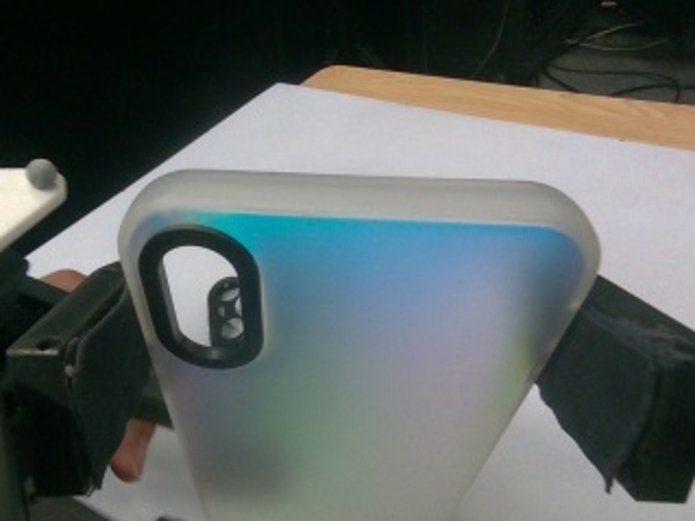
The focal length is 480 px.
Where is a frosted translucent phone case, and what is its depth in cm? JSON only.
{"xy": [417, 277], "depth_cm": 6.9}
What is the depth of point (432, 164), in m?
0.407
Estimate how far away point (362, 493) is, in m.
0.106
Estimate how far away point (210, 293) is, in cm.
35.1
